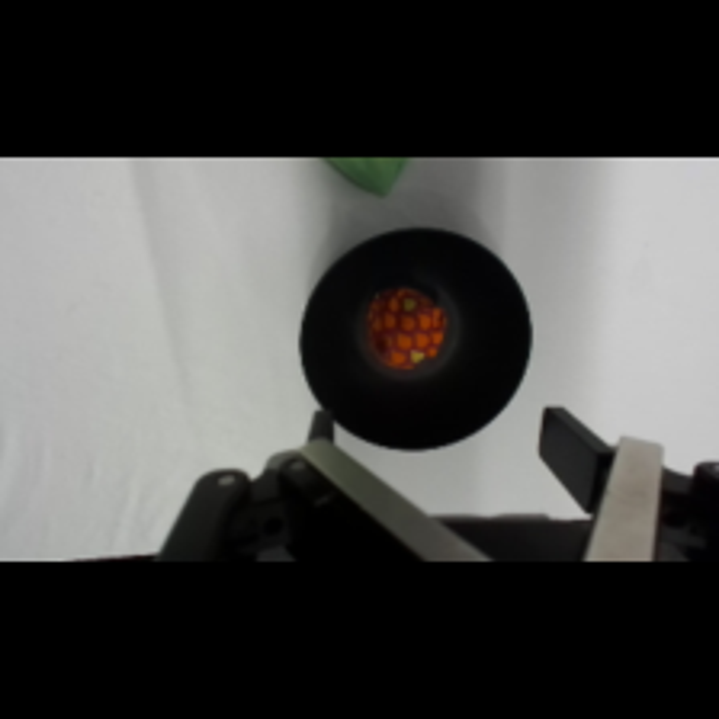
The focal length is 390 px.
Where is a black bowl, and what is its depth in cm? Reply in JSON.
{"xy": [479, 364], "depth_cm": 34.2}
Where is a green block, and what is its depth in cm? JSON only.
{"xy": [377, 174], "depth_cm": 29.6}
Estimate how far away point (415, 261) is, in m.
0.321
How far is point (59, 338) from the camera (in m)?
0.355
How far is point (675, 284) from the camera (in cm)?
34.7
